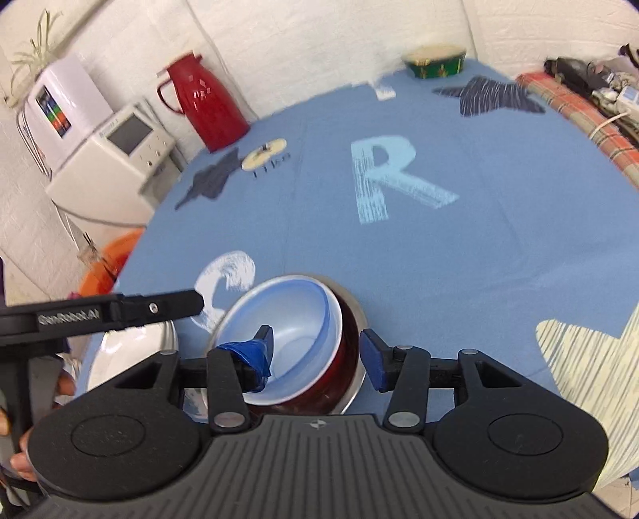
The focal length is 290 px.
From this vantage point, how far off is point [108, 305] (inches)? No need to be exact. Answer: 5in
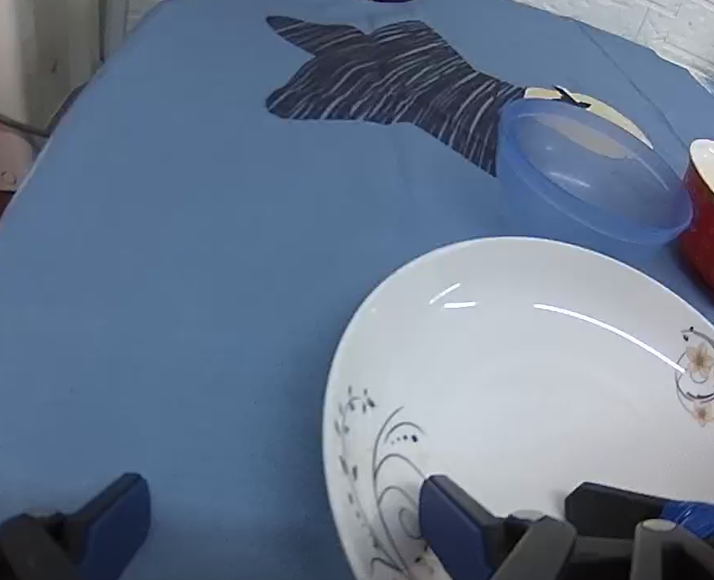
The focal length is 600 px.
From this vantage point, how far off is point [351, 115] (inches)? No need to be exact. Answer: 13in
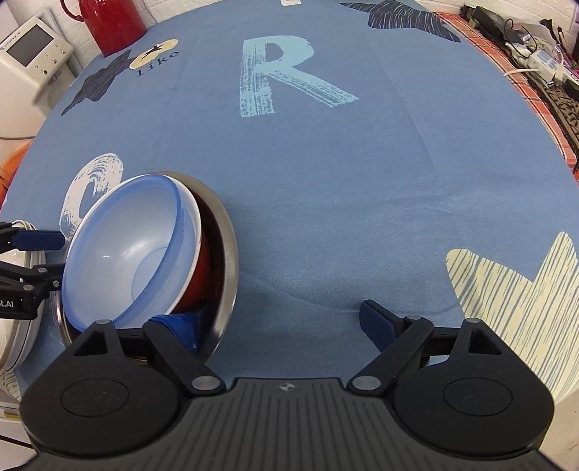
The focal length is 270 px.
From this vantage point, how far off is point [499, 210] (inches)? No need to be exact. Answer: 7in
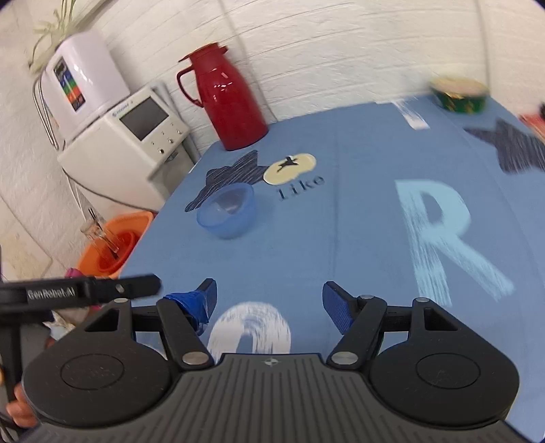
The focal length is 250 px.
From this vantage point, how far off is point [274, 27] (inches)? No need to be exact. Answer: 20in
